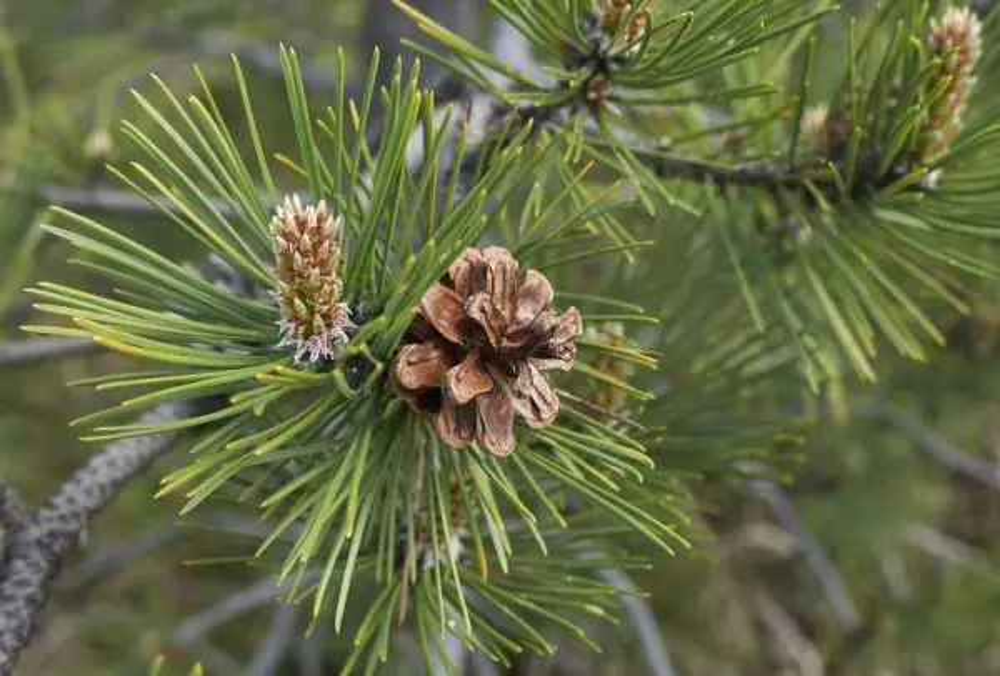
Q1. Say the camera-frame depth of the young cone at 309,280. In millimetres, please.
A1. About 377mm.

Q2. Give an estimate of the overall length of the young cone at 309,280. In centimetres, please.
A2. About 3.9cm.

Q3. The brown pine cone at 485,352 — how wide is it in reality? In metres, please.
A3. About 0.046m.

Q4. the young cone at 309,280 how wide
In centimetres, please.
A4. About 1.4cm.

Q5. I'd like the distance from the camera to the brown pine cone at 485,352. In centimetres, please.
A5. About 38.4cm.

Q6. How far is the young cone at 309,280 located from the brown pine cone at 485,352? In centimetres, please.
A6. About 4.5cm.

